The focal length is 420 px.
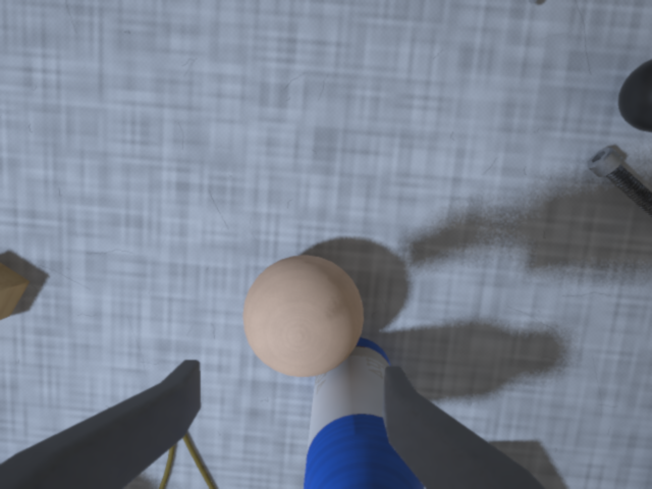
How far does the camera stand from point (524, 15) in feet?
0.78

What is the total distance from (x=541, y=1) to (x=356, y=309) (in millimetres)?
203

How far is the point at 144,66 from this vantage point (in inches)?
9.73

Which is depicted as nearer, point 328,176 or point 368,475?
point 368,475

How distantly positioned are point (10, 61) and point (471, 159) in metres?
0.28

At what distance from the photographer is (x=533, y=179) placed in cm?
25.1

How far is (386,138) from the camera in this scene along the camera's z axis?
0.819ft

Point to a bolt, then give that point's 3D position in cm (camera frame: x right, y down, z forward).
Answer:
[620,177], at (16.9, -3.8, 23.8)

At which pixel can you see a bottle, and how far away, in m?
(354, 428), 0.170 m

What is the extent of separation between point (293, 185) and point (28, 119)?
167 millimetres

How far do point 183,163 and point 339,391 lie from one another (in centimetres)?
16.2

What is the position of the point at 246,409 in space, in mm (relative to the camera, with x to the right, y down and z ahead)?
(-54, 110, 279)

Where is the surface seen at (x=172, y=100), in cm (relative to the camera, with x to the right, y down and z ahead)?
(-9.2, -8.6, 25.0)

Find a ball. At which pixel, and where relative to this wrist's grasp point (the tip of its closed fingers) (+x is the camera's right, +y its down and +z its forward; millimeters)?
(303,316), offset (0, -13, 63)

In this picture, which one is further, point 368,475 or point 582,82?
point 582,82

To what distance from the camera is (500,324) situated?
0.870 feet

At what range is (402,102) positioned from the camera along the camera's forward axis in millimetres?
246

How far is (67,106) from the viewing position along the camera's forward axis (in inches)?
9.91

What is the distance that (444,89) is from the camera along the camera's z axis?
24.4 centimetres
